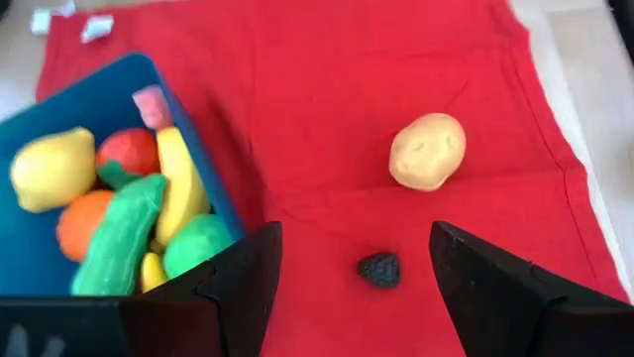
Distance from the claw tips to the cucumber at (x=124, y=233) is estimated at 0.151 m.
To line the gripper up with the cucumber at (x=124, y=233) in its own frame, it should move 0.127 m to the left and 0.038 m down.
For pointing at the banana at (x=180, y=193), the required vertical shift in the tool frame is down.
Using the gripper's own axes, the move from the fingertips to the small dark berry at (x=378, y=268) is 0.026 m to the right, 0.061 m down and 0.070 m forward.
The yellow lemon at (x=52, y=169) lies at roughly 0.207 m from the camera.
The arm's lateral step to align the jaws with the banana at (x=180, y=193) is 0.103 m to the left.
